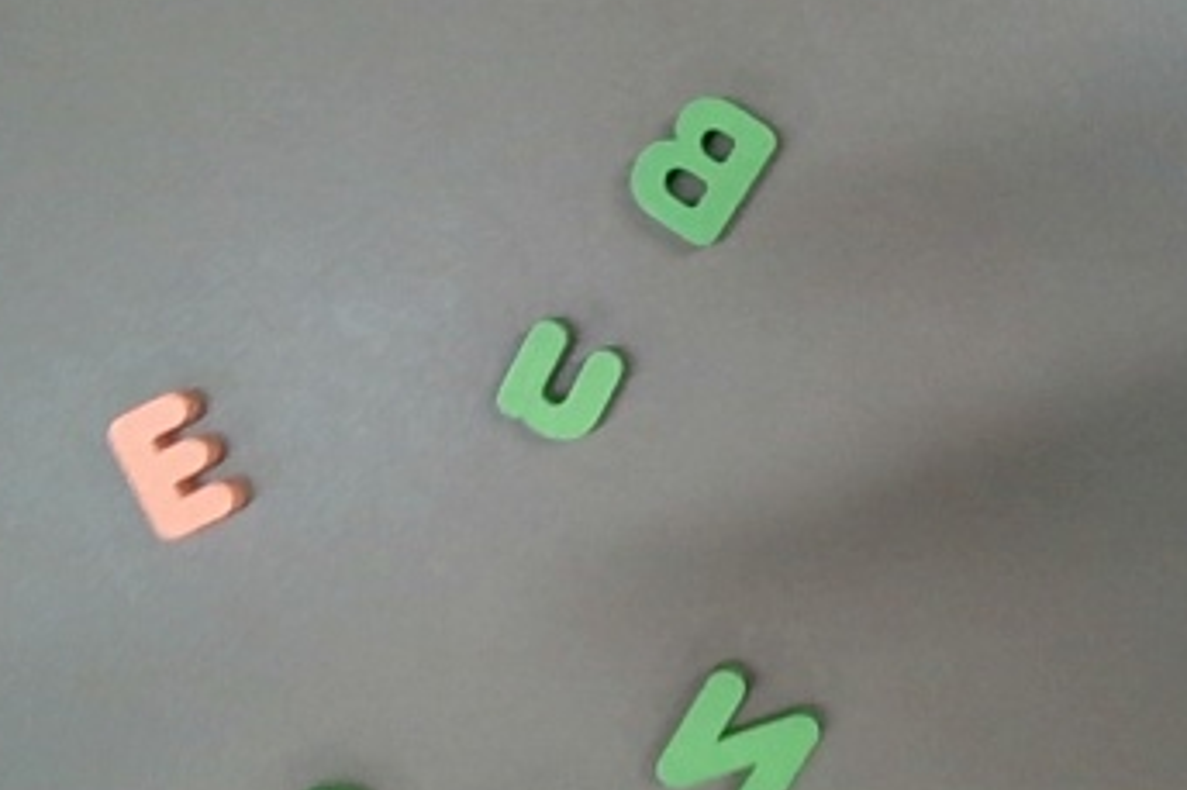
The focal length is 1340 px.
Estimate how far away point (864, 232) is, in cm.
31.0
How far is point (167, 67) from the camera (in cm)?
30.7
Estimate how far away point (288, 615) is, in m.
0.320
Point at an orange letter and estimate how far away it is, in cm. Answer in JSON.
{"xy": [163, 463], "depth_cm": 31.1}
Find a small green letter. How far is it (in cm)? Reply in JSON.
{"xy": [695, 177], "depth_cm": 30.8}
